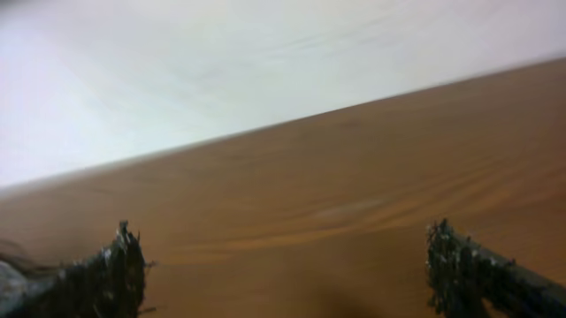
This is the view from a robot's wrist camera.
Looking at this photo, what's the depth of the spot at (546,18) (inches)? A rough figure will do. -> about 20 in
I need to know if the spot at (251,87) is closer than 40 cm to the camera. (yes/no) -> no
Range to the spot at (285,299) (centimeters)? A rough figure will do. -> about 27 cm
